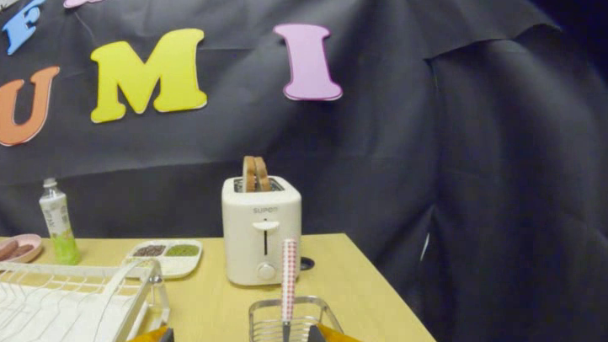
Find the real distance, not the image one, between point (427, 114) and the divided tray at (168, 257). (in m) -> 0.911 metres
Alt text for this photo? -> A white toaster holding bread stands on a wooden table in front of a black sheet with colourful letters.
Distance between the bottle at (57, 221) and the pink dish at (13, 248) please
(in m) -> 0.315 metres
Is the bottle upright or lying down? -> The bottle is standing upright.
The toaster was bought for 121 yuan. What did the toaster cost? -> The toaster cost 121 yuan.
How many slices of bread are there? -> There are two slices of bread.
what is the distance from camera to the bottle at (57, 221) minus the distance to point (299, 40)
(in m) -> -0.360 metres
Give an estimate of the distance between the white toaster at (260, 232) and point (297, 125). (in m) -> 0.441 metres
